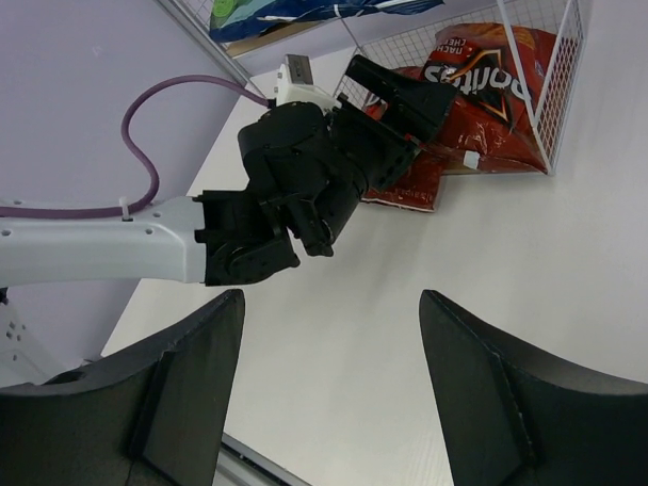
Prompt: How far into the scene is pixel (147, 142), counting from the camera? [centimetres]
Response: About 88.3 centimetres

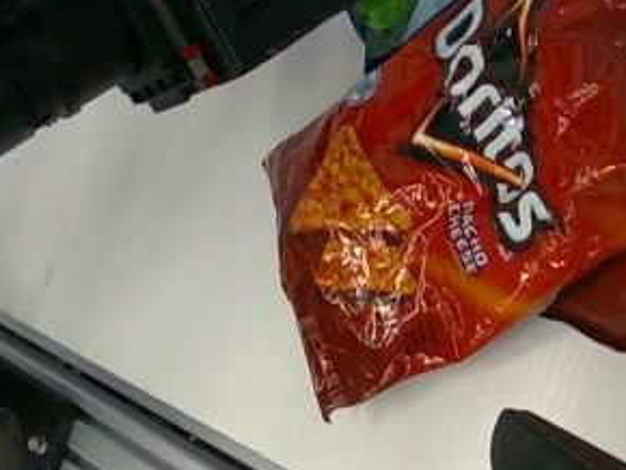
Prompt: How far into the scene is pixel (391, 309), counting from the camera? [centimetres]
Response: About 41.1 centimetres

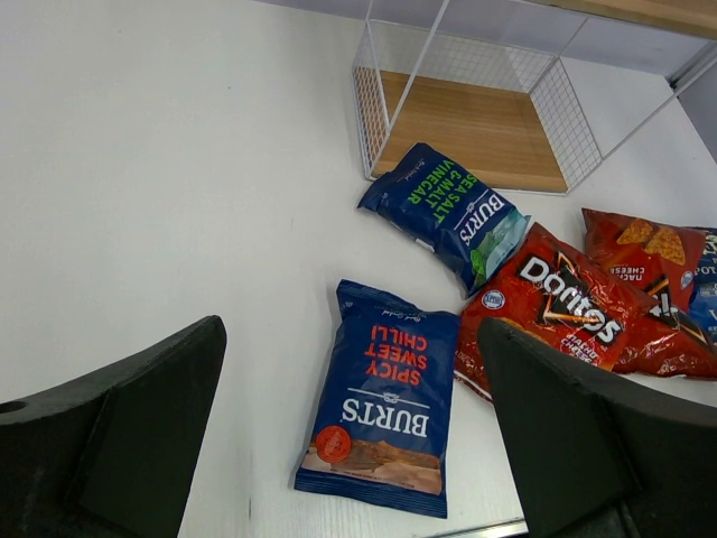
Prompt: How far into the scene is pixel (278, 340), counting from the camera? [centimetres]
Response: About 41.8 centimetres

